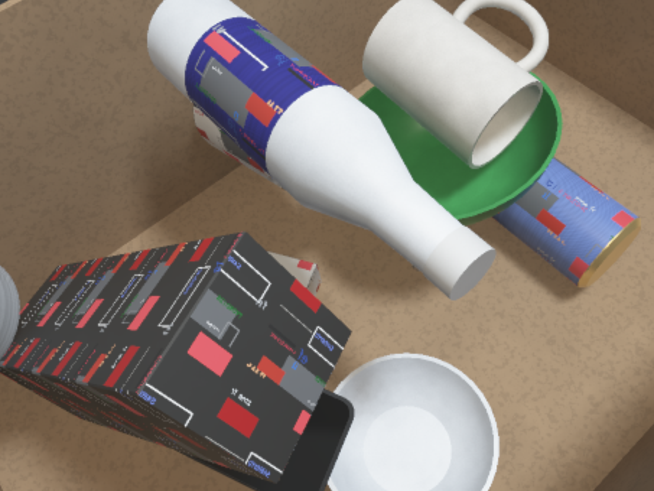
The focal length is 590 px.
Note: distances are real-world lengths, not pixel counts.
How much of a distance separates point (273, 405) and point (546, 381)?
0.263 m

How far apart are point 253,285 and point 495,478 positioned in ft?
0.842

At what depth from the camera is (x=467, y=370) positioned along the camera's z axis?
0.427 meters

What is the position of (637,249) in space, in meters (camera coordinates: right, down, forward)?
(0.251, 0.003, 0.463)

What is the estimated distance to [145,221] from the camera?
20.34 inches

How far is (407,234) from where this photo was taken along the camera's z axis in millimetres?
266

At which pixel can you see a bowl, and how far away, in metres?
(415,445), 0.399 metres

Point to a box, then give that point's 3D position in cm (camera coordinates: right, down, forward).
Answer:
(184, 350), at (-4.9, 3.6, 20.5)

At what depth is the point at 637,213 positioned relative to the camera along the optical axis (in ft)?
1.577

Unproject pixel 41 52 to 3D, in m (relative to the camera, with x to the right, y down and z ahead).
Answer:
(-0.169, -0.114, 0.369)

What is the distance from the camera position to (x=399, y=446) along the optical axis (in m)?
0.400

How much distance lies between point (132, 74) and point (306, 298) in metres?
0.255

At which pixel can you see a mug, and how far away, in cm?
(456, 72), 37.4 cm

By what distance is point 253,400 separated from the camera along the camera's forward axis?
0.221m

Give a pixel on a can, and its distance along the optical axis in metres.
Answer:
(572, 224), 0.412 metres

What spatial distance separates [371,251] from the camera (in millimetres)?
488

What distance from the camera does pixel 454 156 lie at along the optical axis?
45.3 centimetres
